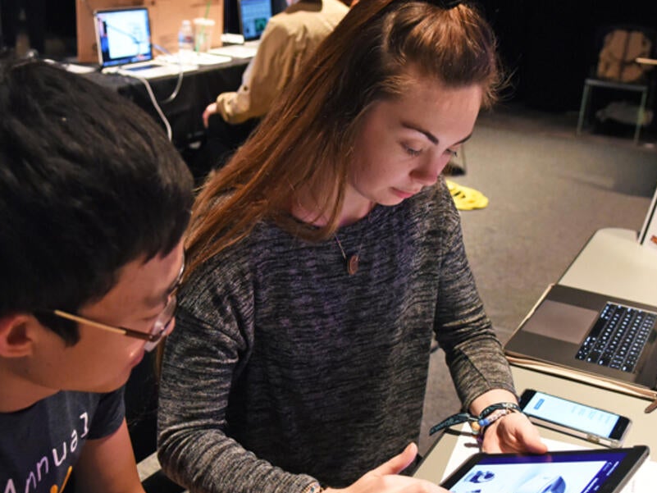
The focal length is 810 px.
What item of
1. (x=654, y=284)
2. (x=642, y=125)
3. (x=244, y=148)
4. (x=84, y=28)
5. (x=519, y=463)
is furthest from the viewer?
(x=642, y=125)

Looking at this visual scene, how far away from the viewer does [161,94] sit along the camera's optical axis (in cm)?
416

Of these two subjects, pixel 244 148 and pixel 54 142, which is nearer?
pixel 54 142

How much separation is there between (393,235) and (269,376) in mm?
299

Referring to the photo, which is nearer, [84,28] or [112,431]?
[112,431]

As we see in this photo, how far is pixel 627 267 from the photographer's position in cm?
190

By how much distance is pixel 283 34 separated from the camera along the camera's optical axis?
370 centimetres

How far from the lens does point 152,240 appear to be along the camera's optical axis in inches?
29.0

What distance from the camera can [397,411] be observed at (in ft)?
4.49

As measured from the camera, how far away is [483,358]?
1346 mm

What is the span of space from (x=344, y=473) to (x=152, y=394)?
1.12 feet

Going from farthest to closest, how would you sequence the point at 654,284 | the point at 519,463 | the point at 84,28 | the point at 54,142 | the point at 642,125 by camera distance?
the point at 642,125, the point at 84,28, the point at 654,284, the point at 519,463, the point at 54,142

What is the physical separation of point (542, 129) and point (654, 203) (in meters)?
4.86

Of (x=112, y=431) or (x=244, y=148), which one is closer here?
(x=112, y=431)

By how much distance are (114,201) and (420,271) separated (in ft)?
2.48

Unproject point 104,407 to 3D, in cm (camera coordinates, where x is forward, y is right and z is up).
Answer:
(100, -28, -20)

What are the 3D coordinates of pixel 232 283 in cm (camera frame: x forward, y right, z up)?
(114, -13, -5)

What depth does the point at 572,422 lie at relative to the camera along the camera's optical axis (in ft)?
4.01

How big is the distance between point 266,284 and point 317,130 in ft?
0.76

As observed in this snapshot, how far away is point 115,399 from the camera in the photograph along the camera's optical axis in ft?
3.33

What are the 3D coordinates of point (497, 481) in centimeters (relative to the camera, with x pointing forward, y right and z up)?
(99, 21, -29)

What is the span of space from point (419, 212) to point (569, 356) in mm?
386

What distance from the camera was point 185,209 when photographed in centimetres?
78
